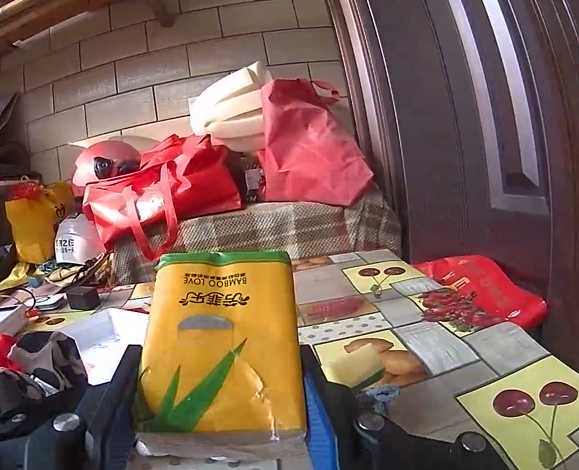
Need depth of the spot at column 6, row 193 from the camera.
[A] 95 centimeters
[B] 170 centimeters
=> A
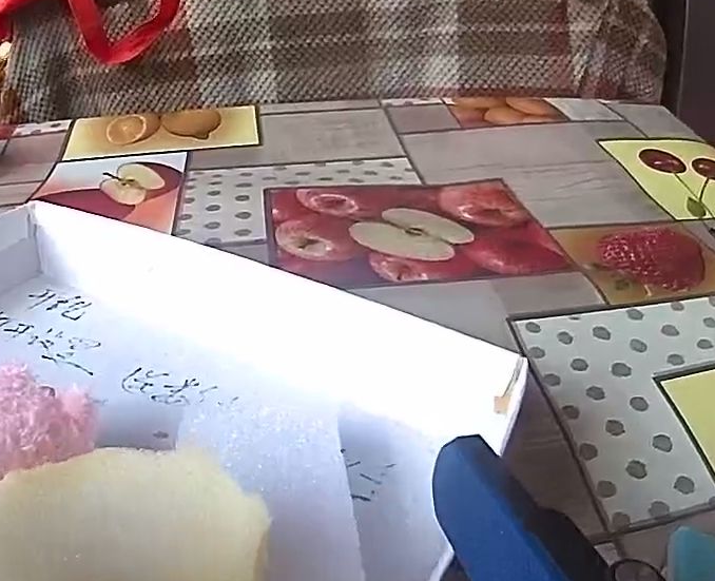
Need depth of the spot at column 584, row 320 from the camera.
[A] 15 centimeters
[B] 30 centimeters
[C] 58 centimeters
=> B
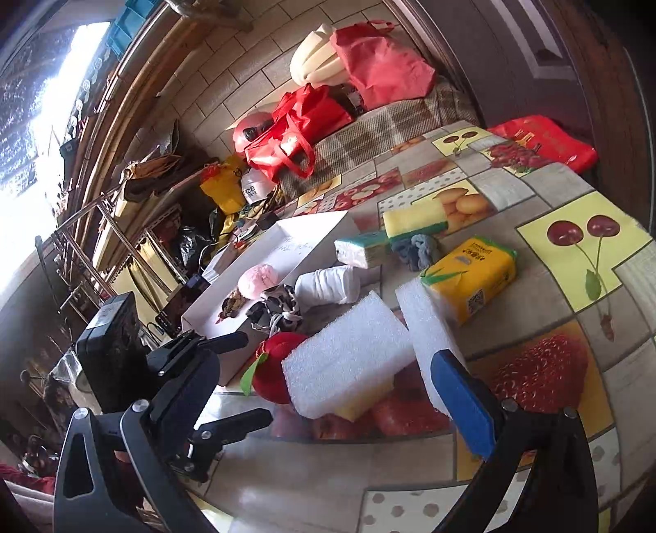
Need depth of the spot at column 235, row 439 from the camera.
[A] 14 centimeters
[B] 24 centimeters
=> A
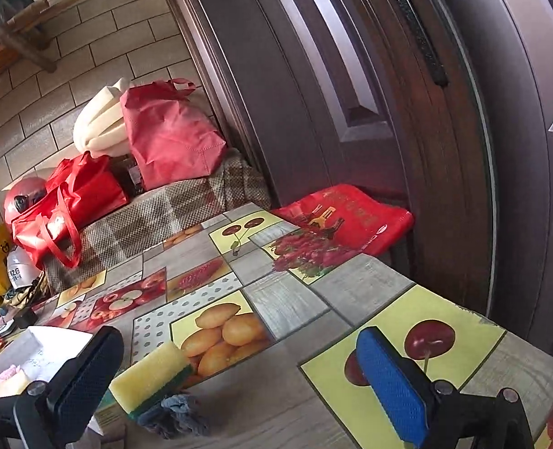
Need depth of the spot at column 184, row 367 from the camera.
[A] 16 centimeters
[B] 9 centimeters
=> A
